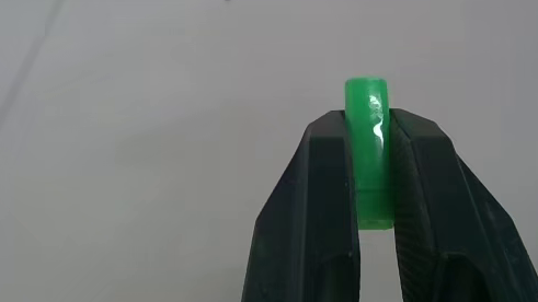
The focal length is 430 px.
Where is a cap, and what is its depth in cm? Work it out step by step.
Position in the image: (367, 139)
Edge pixels: (364, 76), (376, 229)
Size in the image = √((376 − 364)² + (229 − 76)²) = 153 px
True size ≈ 3.2 cm
Distance = focal length × true size ÷ size in the image = 430 × 3.2 ÷ 153 = 9.0 cm
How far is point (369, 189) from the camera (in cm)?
8.6
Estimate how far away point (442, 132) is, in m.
0.080
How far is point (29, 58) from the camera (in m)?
0.241
